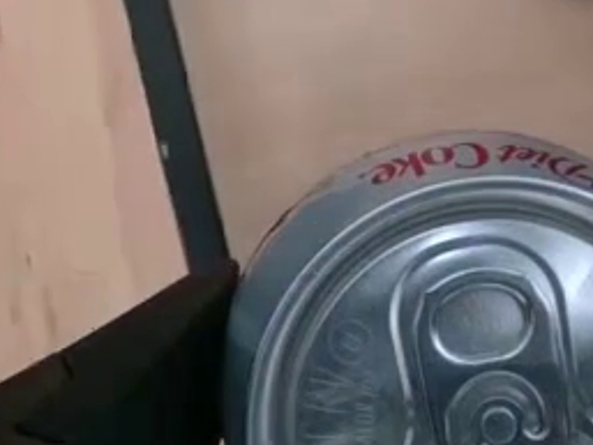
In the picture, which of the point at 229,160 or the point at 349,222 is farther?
the point at 229,160

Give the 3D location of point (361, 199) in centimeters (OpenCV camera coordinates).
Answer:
(0.7, -0.3, 8.4)

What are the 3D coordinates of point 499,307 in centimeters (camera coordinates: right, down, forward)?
(2.2, 0.9, 8.0)

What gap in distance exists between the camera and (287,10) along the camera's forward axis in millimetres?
219

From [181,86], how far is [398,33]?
0.216 ft

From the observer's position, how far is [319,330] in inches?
3.24

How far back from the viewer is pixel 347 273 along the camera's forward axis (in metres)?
0.081

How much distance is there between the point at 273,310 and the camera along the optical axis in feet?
0.274

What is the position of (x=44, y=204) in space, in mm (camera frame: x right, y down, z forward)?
(-121, -10, 388)

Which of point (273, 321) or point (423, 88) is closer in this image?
point (273, 321)

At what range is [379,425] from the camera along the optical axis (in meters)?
0.082

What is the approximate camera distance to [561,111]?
0.209 m

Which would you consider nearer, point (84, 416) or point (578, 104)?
point (84, 416)

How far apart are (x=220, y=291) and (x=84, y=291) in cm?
30.7

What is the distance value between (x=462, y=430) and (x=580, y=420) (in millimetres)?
13

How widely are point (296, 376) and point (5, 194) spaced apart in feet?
1.116

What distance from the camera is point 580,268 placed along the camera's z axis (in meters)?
0.078

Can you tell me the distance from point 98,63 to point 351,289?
1.063ft

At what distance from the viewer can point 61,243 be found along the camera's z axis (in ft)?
1.275

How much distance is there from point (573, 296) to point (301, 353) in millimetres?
30

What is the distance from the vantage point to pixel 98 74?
0.377 metres
